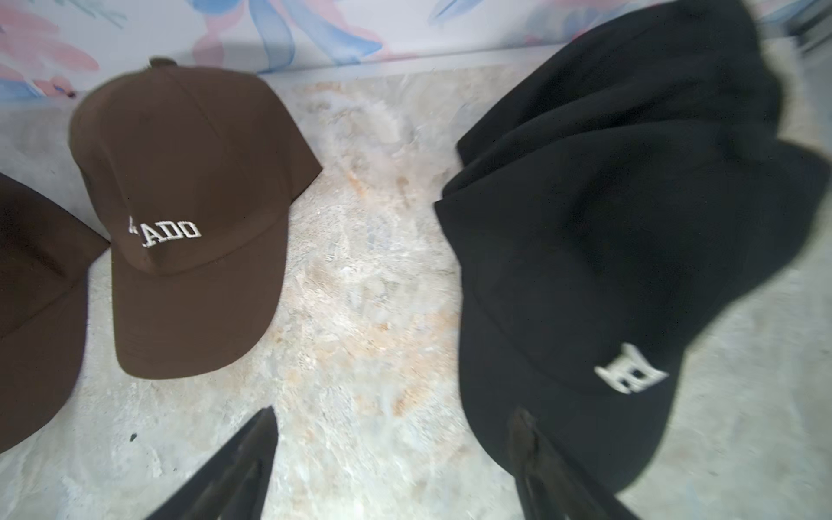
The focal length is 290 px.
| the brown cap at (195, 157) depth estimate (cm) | 19.6 |
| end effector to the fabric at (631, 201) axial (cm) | 8.0 |
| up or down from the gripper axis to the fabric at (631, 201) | up |
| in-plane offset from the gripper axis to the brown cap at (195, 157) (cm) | left by 13.7, up by 5.8 |
